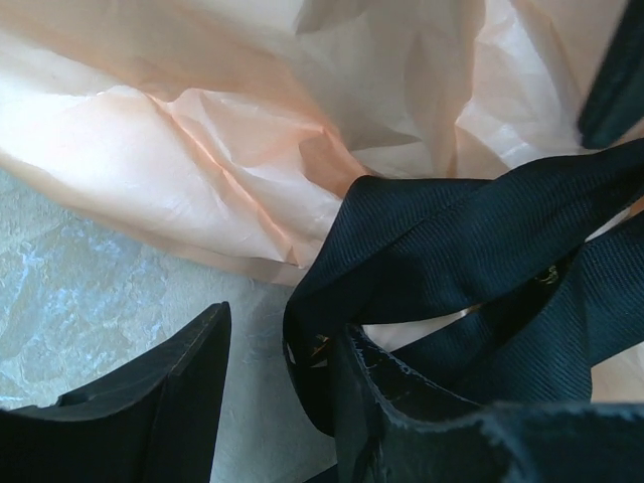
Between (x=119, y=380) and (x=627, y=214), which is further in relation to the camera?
(x=627, y=214)

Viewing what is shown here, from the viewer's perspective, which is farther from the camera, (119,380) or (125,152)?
(125,152)

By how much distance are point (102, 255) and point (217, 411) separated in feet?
0.30

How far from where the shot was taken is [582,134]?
0.301 feet

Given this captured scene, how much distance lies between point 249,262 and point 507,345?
0.07m

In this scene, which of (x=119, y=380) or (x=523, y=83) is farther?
(x=523, y=83)

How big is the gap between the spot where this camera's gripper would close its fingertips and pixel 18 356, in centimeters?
10.8

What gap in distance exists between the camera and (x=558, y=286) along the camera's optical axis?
10.0 cm

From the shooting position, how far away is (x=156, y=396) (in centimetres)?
7.1

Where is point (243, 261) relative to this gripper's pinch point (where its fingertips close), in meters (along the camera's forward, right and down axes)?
(-0.026, -0.007, -0.020)

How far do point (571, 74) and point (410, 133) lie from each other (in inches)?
1.55

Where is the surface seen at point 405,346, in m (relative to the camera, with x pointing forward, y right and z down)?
(0.109, 0.020, 0.026)

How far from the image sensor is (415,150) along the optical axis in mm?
105

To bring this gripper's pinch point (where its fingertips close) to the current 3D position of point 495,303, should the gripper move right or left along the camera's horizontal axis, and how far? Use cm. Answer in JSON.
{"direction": "right", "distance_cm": 5.6}

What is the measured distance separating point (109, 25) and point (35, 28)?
1.8 centimetres

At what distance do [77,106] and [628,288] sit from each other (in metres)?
0.14

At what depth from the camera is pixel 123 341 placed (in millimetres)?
166

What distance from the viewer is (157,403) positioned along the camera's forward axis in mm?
69

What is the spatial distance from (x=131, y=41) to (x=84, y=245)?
0.11m

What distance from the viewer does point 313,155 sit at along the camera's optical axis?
4.20 inches

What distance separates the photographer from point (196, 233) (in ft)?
0.38

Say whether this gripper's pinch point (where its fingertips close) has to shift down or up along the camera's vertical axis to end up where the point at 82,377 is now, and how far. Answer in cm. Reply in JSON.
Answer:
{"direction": "down", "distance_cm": 2.8}

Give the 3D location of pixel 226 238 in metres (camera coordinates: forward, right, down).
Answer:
(0.114, -0.025, -0.001)

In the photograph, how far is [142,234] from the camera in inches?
4.83

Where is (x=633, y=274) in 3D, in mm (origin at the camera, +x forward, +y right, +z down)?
(98, 68, 7)
